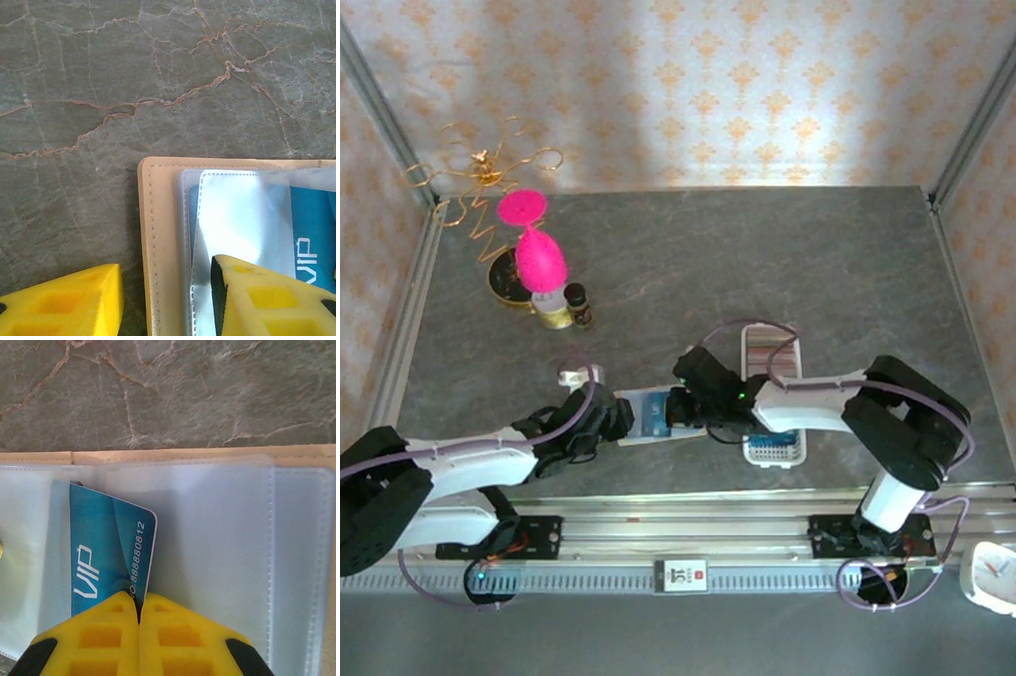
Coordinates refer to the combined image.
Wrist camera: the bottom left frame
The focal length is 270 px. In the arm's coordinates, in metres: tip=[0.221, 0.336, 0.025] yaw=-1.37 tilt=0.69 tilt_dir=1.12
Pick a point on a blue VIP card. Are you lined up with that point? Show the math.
Blue VIP card: pixel (103, 550)
Spot straight below the gripper: (154, 599)
Gap right in the image: about -0.013 m
Gap up in the image: about 0.020 m
Image right, in the arm's axes = (cos(yaw), sin(yaw)) = (cos(-1.37), sin(-1.37)) = (0.199, -0.980)
Image up, in the arm's axes = (-sin(yaw), cos(yaw)) = (0.980, 0.199)
Move = gap right * image right + gap up * image up = -0.013 * (0.199, -0.980) + 0.020 * (0.980, 0.199) = (0.017, 0.017) m
New position = tip + move = (0.221, 0.336) + (0.017, 0.017) = (0.238, 0.353) m
Length of the move = sqrt(0.017^2 + 0.017^2) = 0.024 m
Lined up (within 0.02 m)? 0.024 >= 0.02, so no
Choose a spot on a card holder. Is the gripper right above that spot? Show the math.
Card holder: pixel (306, 455)
Spot straight below the gripper: (154, 599)
Gap right in the image: about 0.047 m
Gap up in the image: about 0.050 m
Image right, in the arm's axes = (cos(yaw), sin(yaw)) = (cos(-1.37), sin(-1.37)) = (0.199, -0.980)
Image up, in the arm's axes = (-sin(yaw), cos(yaw)) = (0.980, 0.199)
Move = gap right * image right + gap up * image up = 0.047 * (0.199, -0.980) + 0.050 * (0.980, 0.199) = (0.058, -0.036) m
New position = tip + move = (0.221, 0.336) + (0.058, -0.036) = (0.279, 0.300) m
Length of the move = sqrt(0.058^2 + (-0.036)^2) = 0.068 m
Lined up (within 0.02 m)? 0.068 >= 0.02, so no
